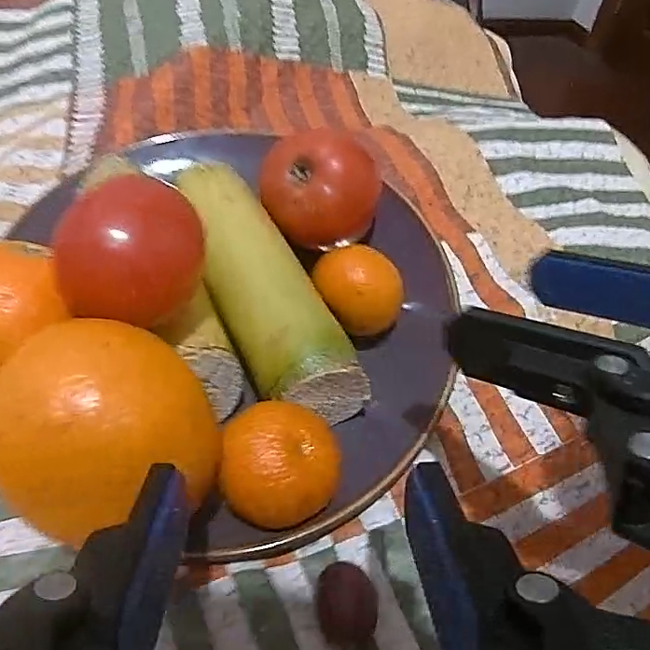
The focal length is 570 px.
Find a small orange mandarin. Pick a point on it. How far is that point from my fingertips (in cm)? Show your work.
Where the fingertips would meet: at (298, 481), depth ≈ 13.1 cm
Small orange mandarin: at (279, 452), depth ≈ 15.7 cm
Forward = object depth − fingertip depth = 15.7 − 13.1 = 2.6 cm
Right of the fingertips ≈ -0.5 cm
Down from the fingertips ≈ -0.1 cm
Total distance = √(forward² + right² + down²) = √(2.6² + (-0.5)² + (-0.1)²) = 2.6 cm
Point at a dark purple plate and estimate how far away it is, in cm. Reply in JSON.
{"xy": [408, 367], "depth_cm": 20.2}
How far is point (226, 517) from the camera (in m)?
0.171
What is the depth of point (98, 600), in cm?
7.5
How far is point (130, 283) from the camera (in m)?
0.150
